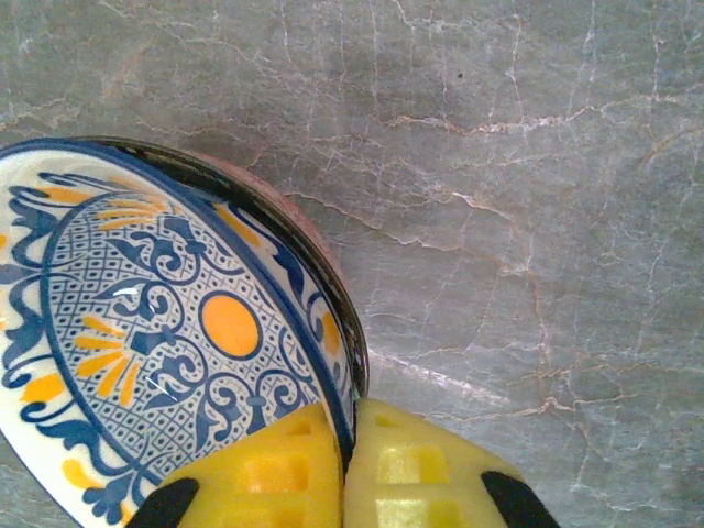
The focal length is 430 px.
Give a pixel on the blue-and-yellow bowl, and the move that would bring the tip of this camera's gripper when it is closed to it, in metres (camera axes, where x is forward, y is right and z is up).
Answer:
(165,330), offset (0.048, -0.061, 0.013)

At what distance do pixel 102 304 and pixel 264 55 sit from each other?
95 mm

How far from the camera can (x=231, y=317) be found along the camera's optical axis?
137 mm

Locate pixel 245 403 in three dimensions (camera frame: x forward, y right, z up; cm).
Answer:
(13.9, -3.3, -4.5)

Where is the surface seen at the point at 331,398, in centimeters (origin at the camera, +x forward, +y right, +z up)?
(7.7, -0.3, -2.4)

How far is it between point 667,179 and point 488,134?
65 millimetres

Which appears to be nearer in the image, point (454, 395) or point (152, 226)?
point (152, 226)

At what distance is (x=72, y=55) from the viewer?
14.3 centimetres

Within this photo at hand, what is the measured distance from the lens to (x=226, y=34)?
0.138m

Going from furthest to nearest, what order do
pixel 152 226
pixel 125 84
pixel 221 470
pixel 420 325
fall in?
pixel 420 325, pixel 125 84, pixel 152 226, pixel 221 470

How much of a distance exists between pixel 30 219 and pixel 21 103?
0.067 meters

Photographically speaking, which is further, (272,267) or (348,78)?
(348,78)

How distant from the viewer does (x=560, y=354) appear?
17.8cm

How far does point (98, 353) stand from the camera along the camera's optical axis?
13.7 cm

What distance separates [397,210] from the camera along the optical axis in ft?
0.517

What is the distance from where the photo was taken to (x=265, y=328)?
134mm

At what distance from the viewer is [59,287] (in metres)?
0.127

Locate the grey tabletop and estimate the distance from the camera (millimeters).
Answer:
[528, 165], 149 millimeters

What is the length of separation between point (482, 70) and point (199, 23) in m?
0.092
